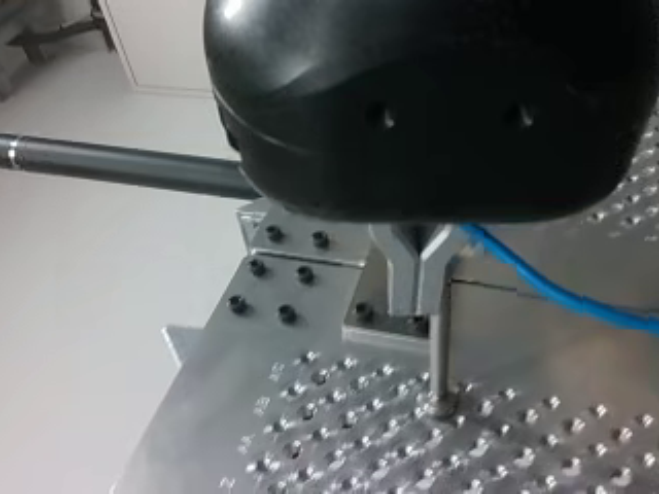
Question: Between the dark rod at (110, 161) and the thin post at (443, 348), what's closest to the camera? Tell me briefly.
Answer: Closer: the thin post

Question: Between point (474, 379) and point (198, 287), what's closest to the camera? Tell me briefly.
Answer: Closer: point (474, 379)

Question: Between point (373, 307) and point (159, 379), what's closest to the camera? Tell me briefly.
Answer: Closer: point (373, 307)

Question: Between point (81, 58) and point (326, 299), what's closest to the camera? Tell me briefly.
Answer: Closer: point (326, 299)

Question: Is the camera more than 40 inches away from point (33, 122)? Reply YES or NO.
Answer: YES

